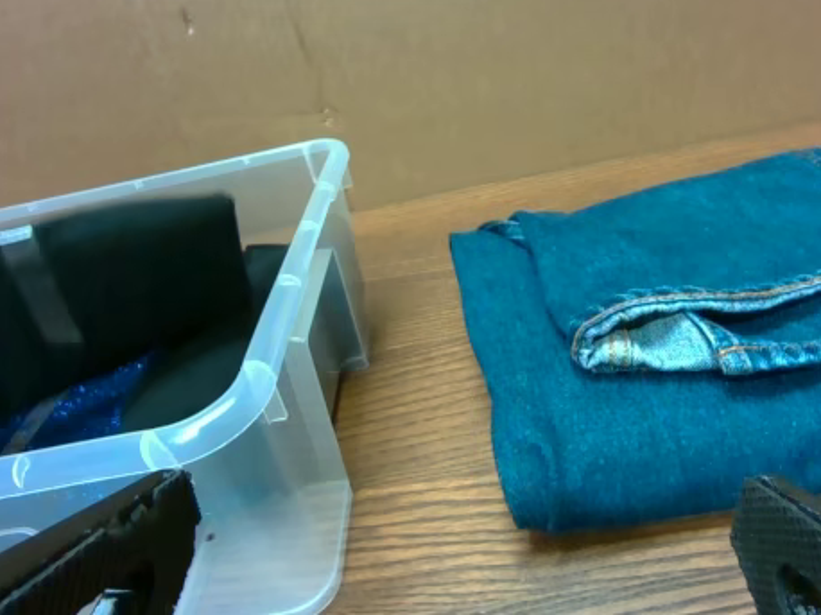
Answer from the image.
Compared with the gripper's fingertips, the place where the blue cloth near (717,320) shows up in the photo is higher.
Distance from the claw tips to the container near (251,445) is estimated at 12.9 centimetres.
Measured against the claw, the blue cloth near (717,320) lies right.
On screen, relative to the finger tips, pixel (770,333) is higher.
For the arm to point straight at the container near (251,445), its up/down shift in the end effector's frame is 6.1 centimetres down.
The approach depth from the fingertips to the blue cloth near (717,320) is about 18.6 centimetres.
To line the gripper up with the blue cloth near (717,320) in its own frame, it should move 12.5 centimetres right and 6.3 centimetres down.
